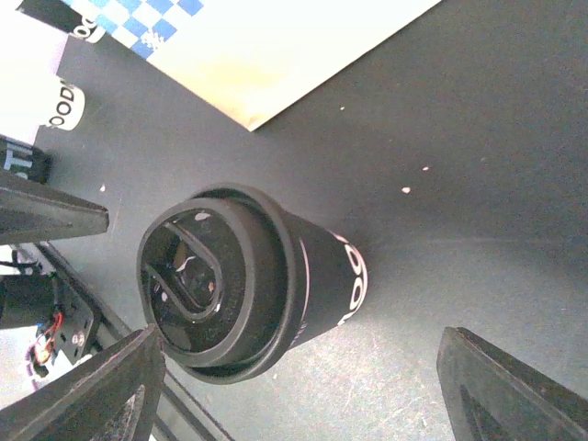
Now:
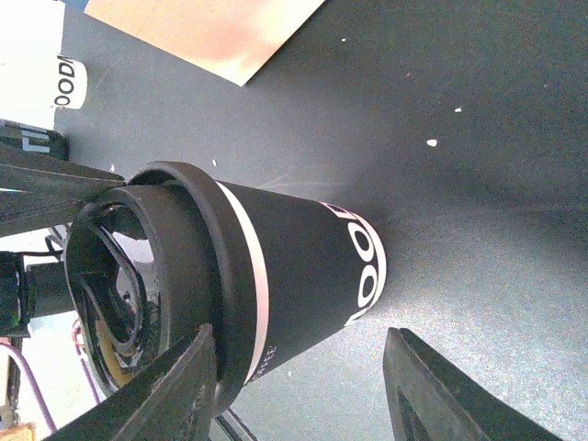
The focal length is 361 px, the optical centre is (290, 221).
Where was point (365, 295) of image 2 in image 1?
[355, 300]
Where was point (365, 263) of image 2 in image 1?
[356, 275]
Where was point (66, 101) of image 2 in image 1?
[60, 122]
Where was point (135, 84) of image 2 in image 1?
[140, 115]
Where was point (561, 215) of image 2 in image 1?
[493, 245]
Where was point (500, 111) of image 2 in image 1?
[454, 172]
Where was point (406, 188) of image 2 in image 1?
[385, 222]
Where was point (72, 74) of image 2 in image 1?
[71, 99]
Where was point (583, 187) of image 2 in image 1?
[507, 227]
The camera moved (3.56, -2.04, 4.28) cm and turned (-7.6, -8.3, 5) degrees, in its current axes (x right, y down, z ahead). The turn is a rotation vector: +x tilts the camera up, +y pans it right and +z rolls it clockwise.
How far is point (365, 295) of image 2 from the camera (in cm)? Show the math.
In image 1: (355, 300)
Lens distortion: small
Without the rotation = (355, 300) rotated by (7.6, 8.3, -5) degrees = (414, 245)
Shift in y = 245 - 295 = -50 px
Pixels from centre = 245 - 221 = 24 px
Depth = (focal length * move down - pixels from centre * move ahead) / shift = (361 * (-2.04) - 24 * 4.28) / (-50) = (-736.44 - 102.72) / (-50) = -839.16 / (-50) = 16.8 cm
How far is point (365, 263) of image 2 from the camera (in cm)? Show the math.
In image 1: (356, 275)
Lens distortion: small
Without the rotation = (356, 275) rotated by (7.6, 8.3, -5) degrees = (413, 219)
Shift in x = 413 - 365 = 48 px
Pixels from centre = 413 - 290 = 123 px
Depth = (focal length * move right - pixels from centre * move ahead) / shift = (361 * 3.56 - 123 * 4.28) / 48 = (1285.16 - 526.44) / 48 = 758.72 / 48 = 15.8 cm
